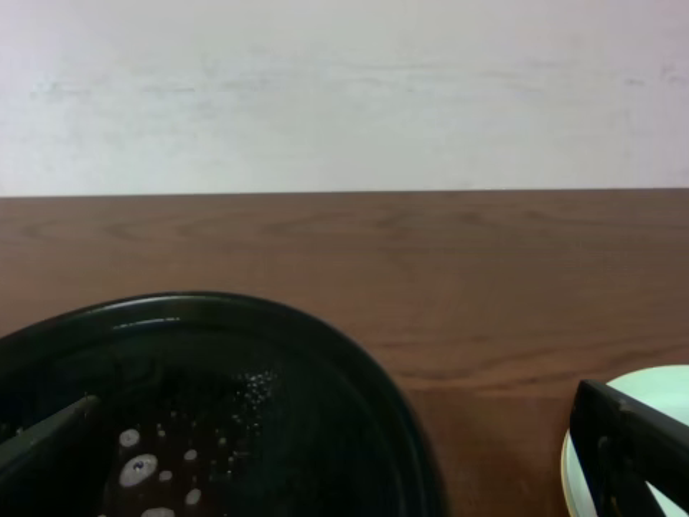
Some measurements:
> What distance separates the spot at (x=645, y=295) from the camera? Reply in plain English.
The z-distance from the camera to the spot at (x=645, y=295) is 41 cm.
> Is the spot at (x=404, y=95) more in the foreground than the spot at (x=19, y=306)? (yes/no)
no
> depth of the spot at (x=40, y=155)
Reply in plain English.
From the viewpoint of this photo, the spot at (x=40, y=155) is 60 cm away.
> Estimate the camera's range to the spot at (x=437, y=422). Reply in plain English.
Along the camera's viewing axis, the spot at (x=437, y=422) is 30 cm out.
> Could you estimate how far the spot at (x=148, y=75) is from the camera? Reply in plain English.
The camera sees the spot at (x=148, y=75) at a depth of 54 cm.
> How far apart are the spot at (x=437, y=422) and the spot at (x=404, y=95) in real space, point to point? Reply in plain English.
From the spot at (x=437, y=422) to the spot at (x=404, y=95) it is 39 cm.
> does the spot at (x=577, y=82) exceed 80 cm in distance from the camera
(yes/no)
no
